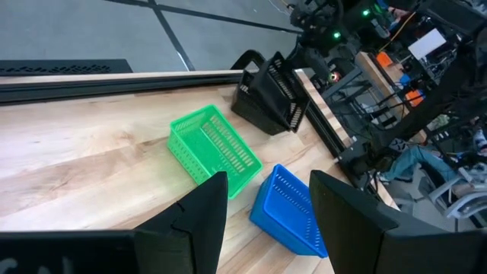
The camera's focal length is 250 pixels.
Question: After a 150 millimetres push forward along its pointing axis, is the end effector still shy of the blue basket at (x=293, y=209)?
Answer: Yes

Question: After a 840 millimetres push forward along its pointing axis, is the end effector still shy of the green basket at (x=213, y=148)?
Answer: No

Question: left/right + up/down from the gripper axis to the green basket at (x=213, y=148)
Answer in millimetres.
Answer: 75 to the left and 126 down

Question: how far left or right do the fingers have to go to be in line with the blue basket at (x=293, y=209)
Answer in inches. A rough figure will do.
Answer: 3 to the right

